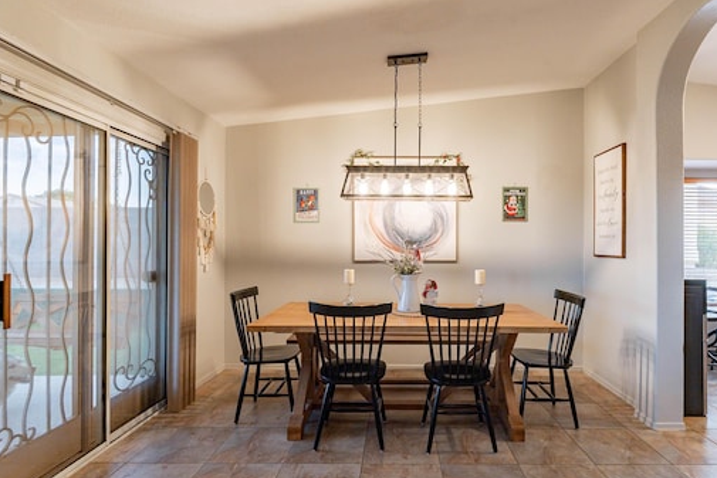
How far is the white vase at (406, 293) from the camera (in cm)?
343.6
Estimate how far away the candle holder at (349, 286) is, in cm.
347.0
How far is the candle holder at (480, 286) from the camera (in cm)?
340.8
